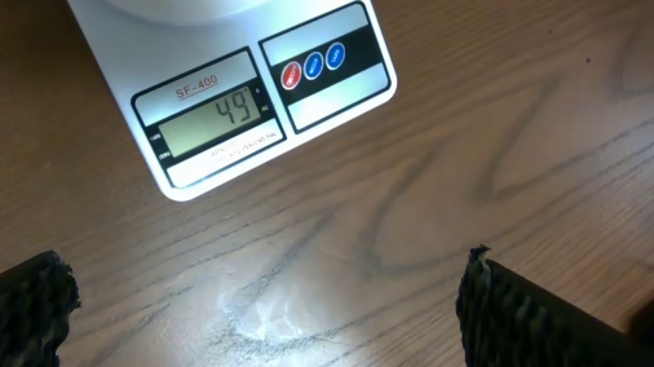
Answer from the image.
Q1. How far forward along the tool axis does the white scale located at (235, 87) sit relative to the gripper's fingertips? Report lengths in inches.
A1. Around 5.6 in to go.

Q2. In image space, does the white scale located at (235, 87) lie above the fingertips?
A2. Yes.

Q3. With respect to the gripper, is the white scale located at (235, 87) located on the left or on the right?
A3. That's left.

